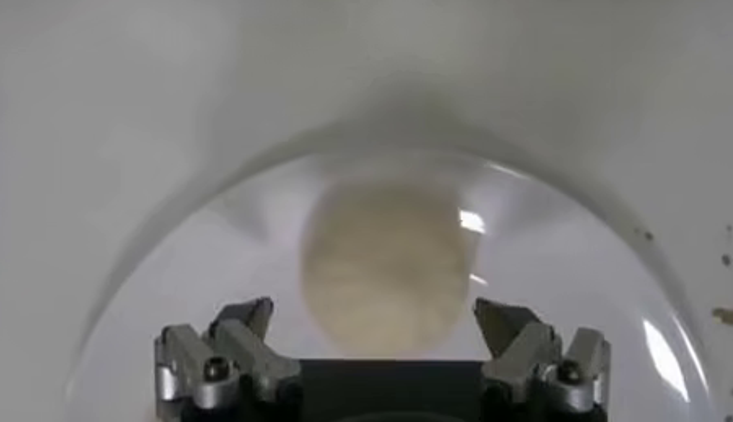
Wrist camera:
If you measured from the camera, how much farther would the spot at pixel (10, 199) be than the spot at pixel (546, 404)? Report lengths in millimetres.
114 mm
Camera distance of the spot at pixel (294, 69)? Report lengths in millimetres.
279 mm
If you measured straight from the spot at pixel (329, 72) to the spot at pixel (294, 69) with a ruler, what would you get? Report lengths in millimetres.
19 mm
Tell me how far into the scene the spot at pixel (184, 28) sits, measured from the camera. Report lengths in millimetres.
278 mm
